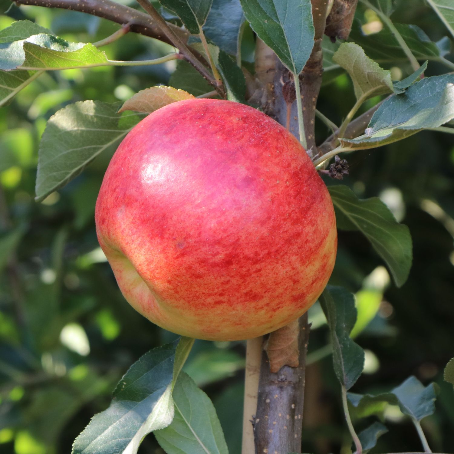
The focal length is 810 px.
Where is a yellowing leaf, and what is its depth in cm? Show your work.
Location: (154, 99)
Opposite edges: (120, 109), (190, 94)
Size in pixels = √((190 - 120)² + (109 - 94)²) = 72 px
Real size ≈ 2.5 cm
Depth = focal length · real size / size in pixels = 810 · 2.5 / 72 = 28.1 cm
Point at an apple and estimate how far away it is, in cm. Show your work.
Location: (215, 220)
Opposite edges: (137, 126), (295, 318)
Size in pixels = √((295 - 137)² + (318 - 126)²) = 249 px
Real size ≈ 7.6 cm
Depth = focal length · real size / size in pixels = 810 · 7.6 / 249 = 24.7 cm
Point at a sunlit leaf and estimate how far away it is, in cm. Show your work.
Location: (78, 140)
Opposite edges: (36, 187), (118, 105)
Size in pixels = √((118 - 36)² + (187 - 105)²) = 116 px
Real size ≈ 4.4 cm
Depth = focal length · real size / size in pixels = 810 · 4.4 / 116 = 30.7 cm
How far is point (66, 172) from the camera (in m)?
0.306
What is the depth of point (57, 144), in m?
0.304
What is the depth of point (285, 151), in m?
0.251
